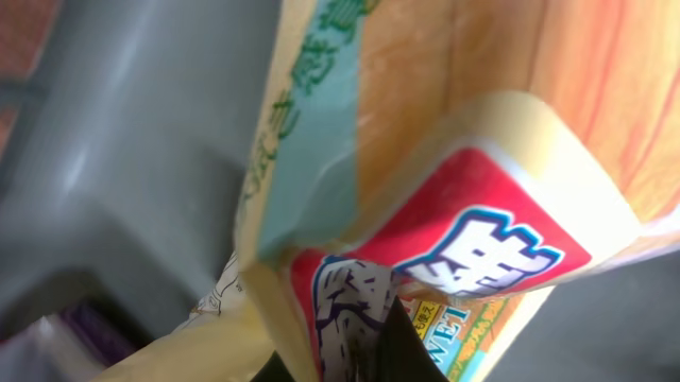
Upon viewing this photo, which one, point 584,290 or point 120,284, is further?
point 120,284

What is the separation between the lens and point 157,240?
0.136m

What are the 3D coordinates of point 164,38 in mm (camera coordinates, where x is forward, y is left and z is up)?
(115, 60, 52)

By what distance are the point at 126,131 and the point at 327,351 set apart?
0.366 ft

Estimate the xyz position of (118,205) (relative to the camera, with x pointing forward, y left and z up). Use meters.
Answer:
(0.135, 0.088, -0.005)

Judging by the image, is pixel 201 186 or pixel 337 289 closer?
pixel 337 289

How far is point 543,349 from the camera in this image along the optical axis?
118 millimetres

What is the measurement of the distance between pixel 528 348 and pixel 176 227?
13.6 centimetres

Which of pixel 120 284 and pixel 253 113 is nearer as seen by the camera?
pixel 253 113

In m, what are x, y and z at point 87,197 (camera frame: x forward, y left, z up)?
(0.135, 0.101, -0.002)

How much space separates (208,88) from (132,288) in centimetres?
9.1

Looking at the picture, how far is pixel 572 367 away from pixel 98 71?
192 mm

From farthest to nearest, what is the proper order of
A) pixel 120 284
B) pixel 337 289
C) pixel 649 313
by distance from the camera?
pixel 120 284 → pixel 649 313 → pixel 337 289

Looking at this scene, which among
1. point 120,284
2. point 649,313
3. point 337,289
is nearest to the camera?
point 337,289

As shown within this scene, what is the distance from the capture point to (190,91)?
11.9cm

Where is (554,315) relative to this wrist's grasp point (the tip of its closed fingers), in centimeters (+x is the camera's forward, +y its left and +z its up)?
(1.9, -7.2, -0.8)

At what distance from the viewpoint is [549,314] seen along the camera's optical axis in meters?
0.115

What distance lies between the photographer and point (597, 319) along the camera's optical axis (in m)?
0.113

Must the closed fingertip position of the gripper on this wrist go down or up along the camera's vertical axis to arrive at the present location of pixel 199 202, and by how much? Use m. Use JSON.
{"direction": "up", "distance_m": 0.030}

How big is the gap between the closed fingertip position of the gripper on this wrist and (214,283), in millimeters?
65

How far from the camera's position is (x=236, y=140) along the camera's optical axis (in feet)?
0.400

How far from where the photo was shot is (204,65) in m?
0.116

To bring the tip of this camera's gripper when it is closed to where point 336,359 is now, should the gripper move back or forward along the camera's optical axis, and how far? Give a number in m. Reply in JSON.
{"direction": "back", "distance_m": 0.034}

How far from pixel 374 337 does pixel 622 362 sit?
103 mm

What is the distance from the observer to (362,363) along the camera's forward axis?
2.40 inches

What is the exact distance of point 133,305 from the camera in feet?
0.481
